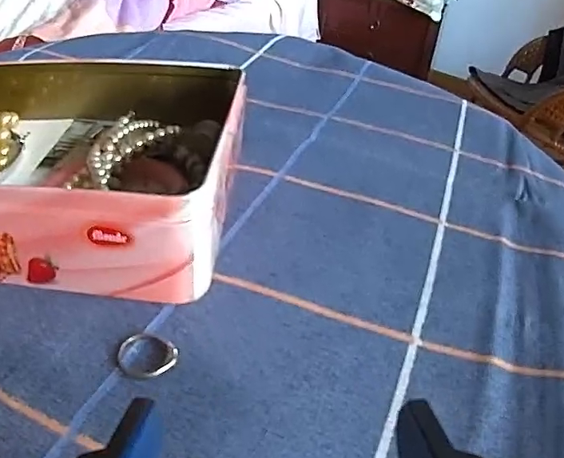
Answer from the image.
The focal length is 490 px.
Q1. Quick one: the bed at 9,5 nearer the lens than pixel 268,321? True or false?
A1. False

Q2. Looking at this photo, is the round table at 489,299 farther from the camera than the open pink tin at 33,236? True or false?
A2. True

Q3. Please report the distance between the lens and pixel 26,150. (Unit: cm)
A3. About 26.8 centimetres

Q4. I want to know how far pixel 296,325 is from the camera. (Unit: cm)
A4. About 18.4 centimetres

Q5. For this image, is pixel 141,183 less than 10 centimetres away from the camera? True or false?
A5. False

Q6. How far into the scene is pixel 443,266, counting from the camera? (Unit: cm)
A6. About 22.1 centimetres

